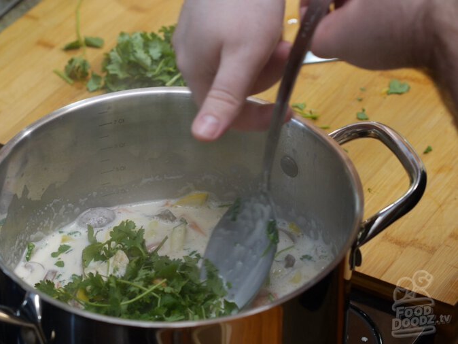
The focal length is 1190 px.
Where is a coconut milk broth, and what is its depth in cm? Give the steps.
Pixel: (177, 244)
Edges: (36, 241), (329, 249)
Size in the image = sqrt((329 - 36)**2 + (249 - 241)**2) = 293 px
Real size ~ 21.3 cm
Depth = focal length * real size / size in the image = 1190 * 21.3 / 293 = 86.5 cm
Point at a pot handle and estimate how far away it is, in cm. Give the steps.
Pixel: (406, 162)
Edges: (379, 123), (394, 221)
Size in the image = sqrt((394 - 379)**2 + (221 - 123)**2) = 99 px
Real size ~ 6.3 cm
Depth = focal length * real size / size in the image = 1190 * 6.3 / 99 = 75.7 cm
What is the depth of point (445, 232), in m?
0.88
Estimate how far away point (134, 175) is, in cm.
88.9
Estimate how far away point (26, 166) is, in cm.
82.0
